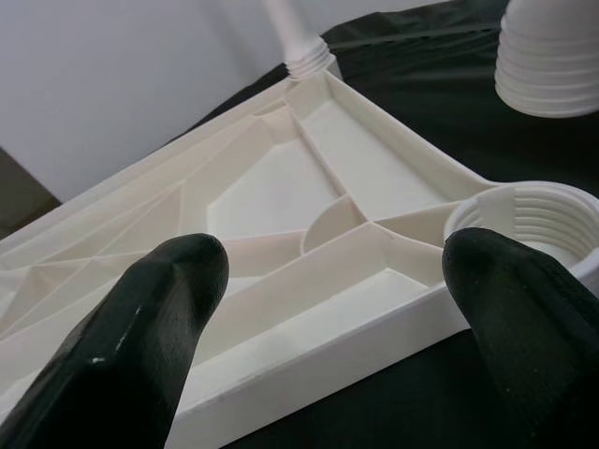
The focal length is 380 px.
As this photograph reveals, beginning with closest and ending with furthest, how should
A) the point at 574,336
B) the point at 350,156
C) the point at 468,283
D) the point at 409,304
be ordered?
the point at 574,336 < the point at 468,283 < the point at 409,304 < the point at 350,156

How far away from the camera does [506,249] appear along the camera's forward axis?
80 millimetres

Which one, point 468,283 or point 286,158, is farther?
point 286,158

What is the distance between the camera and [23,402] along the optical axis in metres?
0.06

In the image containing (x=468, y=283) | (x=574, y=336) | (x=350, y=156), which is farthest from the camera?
(x=350, y=156)

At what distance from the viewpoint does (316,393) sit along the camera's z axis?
0.499 feet

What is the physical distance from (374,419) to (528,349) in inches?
3.51

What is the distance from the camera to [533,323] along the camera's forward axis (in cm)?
6.6

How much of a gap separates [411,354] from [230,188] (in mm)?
224

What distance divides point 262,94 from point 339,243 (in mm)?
232

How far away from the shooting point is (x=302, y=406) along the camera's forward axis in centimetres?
15.5

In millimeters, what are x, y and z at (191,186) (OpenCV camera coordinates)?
(-91, -31, 312)

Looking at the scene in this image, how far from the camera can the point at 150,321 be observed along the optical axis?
63 mm

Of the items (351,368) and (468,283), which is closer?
(468,283)

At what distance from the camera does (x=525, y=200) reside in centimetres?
14.8

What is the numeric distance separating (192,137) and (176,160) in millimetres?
28

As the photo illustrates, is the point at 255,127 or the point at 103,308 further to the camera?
the point at 255,127

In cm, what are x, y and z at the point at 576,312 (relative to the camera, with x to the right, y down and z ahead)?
(4.4, 1.4, 6.1)

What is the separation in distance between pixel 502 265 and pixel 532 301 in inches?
0.43

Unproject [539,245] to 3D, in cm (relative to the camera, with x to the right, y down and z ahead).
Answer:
(9.5, 0.9, 15.2)

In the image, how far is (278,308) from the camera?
18.6cm

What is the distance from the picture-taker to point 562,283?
66 mm

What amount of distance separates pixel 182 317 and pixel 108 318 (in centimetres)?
1.7
